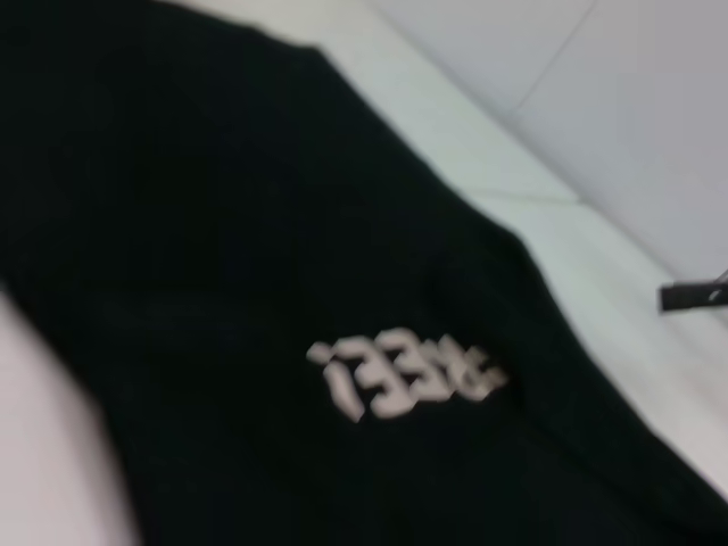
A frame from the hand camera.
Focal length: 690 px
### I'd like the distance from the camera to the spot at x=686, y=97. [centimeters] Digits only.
92.8

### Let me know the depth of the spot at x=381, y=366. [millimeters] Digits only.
408

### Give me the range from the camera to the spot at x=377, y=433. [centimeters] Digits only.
35.8

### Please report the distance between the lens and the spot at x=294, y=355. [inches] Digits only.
14.5

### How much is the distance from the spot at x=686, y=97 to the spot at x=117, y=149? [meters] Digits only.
0.786

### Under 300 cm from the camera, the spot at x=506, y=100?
yes

